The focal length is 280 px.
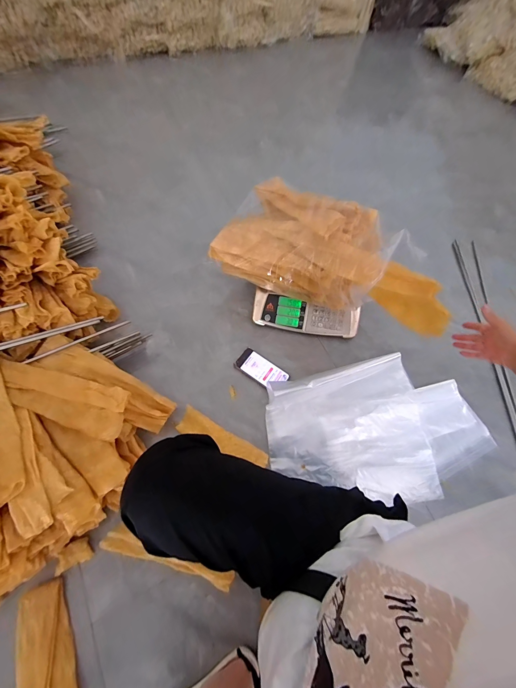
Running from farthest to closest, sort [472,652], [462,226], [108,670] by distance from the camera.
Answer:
[462,226], [108,670], [472,652]

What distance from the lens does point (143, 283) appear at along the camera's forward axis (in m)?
0.926

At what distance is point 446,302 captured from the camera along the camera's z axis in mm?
989

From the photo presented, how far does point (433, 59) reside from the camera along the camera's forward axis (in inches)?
71.19

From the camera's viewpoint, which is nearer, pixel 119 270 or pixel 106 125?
pixel 119 270

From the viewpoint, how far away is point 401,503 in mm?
496

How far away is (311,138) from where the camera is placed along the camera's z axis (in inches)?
52.49

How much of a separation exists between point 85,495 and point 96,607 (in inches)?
10.38

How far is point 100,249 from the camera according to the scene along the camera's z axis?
37.27 inches

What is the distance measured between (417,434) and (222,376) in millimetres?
572

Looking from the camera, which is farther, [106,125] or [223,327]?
[106,125]

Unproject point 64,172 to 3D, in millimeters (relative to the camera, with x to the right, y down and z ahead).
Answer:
(-809, -720, 1186)

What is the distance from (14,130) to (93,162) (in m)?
0.396

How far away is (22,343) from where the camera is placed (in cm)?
66.7

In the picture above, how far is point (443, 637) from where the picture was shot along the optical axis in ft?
0.589

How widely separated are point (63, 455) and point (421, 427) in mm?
889

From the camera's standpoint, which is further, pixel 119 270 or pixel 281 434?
pixel 119 270

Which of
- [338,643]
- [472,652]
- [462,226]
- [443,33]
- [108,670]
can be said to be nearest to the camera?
[472,652]

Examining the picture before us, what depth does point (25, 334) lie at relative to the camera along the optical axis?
676mm

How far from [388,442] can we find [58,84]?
198.3cm

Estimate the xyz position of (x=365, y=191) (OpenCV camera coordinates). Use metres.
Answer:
(0.447, -0.633, 1.175)

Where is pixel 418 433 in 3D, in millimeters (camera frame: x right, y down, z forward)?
(449, 251, 792)

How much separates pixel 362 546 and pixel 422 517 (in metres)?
0.471
